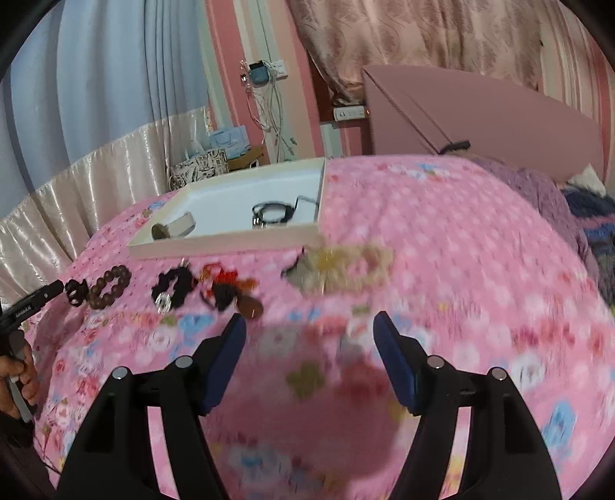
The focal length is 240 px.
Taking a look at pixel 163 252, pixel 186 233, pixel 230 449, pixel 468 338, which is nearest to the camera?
pixel 230 449

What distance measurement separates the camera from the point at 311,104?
0.97 m

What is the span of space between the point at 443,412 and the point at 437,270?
0.606 ft

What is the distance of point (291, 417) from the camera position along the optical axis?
5.05 inches

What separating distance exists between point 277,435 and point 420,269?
0.624 ft

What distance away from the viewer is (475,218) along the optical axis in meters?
0.26

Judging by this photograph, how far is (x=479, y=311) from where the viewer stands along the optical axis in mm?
161

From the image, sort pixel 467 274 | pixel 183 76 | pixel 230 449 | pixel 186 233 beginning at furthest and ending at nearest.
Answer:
pixel 183 76
pixel 186 233
pixel 467 274
pixel 230 449

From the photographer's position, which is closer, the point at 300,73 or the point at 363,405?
the point at 363,405

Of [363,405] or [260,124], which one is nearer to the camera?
[363,405]

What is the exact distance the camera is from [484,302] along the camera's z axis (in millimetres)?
165

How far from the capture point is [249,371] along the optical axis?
162 millimetres

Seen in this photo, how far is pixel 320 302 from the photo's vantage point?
0.683ft

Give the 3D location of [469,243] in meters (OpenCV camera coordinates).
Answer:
(0.182, -0.011, 0.224)

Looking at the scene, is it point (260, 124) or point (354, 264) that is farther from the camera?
point (260, 124)

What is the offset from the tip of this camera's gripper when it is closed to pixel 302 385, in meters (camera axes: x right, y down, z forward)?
(-0.005, 0.056, 0.017)

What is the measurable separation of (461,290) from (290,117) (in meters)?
1.11

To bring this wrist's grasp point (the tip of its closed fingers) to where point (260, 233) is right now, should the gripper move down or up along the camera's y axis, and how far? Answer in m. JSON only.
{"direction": "up", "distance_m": 0.059}

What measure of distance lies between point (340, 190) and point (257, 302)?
0.792 feet

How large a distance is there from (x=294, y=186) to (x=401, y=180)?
7.63 inches

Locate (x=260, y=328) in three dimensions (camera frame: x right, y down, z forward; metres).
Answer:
(-0.042, 0.066, 0.196)

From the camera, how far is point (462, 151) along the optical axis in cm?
83.7

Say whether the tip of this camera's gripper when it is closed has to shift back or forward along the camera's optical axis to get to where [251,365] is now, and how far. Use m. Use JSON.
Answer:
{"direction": "forward", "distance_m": 0.037}

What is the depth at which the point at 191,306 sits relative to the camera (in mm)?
229

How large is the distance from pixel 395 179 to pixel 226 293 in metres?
0.32

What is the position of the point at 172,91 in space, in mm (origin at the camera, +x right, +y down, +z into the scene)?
(-561, -663, 688)

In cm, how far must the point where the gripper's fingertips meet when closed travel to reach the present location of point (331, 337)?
5.8
